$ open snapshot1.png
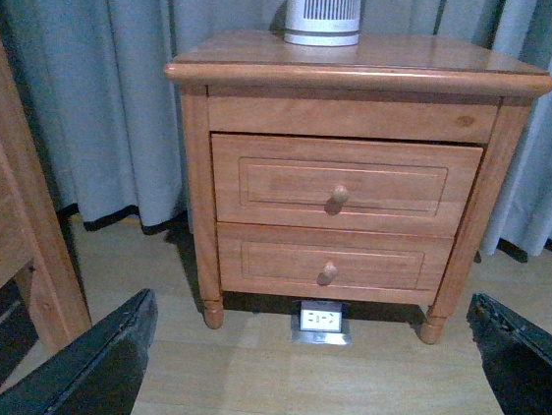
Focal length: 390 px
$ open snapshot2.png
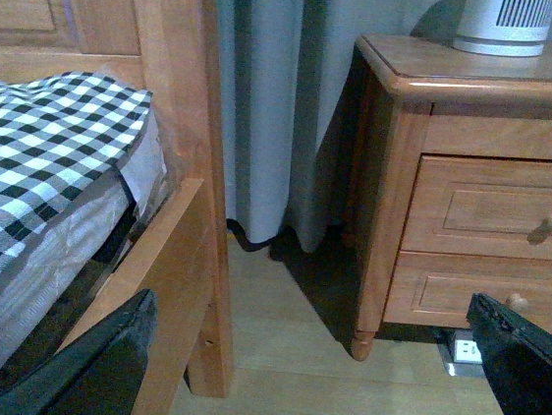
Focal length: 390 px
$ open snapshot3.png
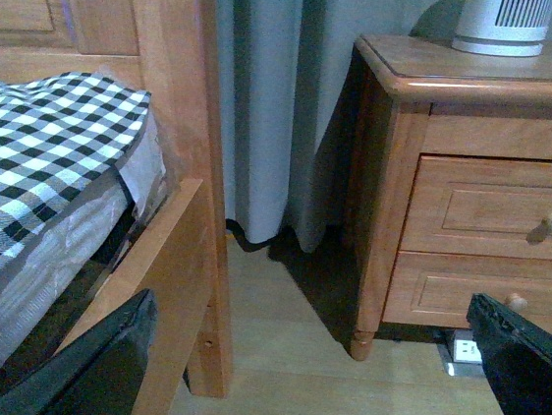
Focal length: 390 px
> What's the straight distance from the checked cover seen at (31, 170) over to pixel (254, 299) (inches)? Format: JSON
{"estimate_in": 24.7}
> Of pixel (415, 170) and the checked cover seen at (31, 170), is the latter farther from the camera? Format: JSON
{"estimate": false}
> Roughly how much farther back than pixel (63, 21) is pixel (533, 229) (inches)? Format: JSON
{"estimate_in": 5.6}
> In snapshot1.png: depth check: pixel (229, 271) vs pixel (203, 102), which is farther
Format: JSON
{"estimate": "pixel (229, 271)"}
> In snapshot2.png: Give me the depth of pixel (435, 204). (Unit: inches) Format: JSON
{"estimate_in": 19.9}
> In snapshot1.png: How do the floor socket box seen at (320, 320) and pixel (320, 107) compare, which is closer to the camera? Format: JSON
{"estimate": "pixel (320, 107)"}
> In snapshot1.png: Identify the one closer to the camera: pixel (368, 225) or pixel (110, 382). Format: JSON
{"estimate": "pixel (110, 382)"}
